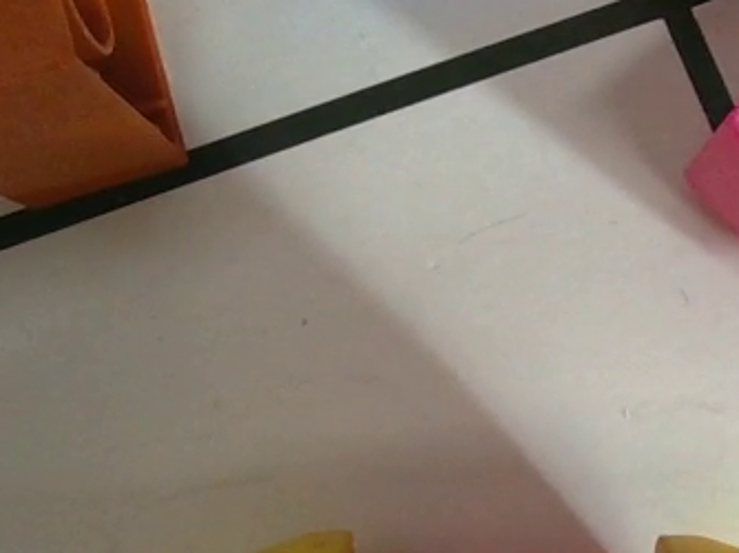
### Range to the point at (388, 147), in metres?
About 0.106 metres

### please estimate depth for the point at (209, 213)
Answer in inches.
About 4.2 inches

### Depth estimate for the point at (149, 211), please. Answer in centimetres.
About 10.8 centimetres

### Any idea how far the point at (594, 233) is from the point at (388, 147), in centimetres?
About 2.7 centimetres

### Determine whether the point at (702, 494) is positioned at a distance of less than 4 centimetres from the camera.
No

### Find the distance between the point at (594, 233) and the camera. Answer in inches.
About 4.0 inches

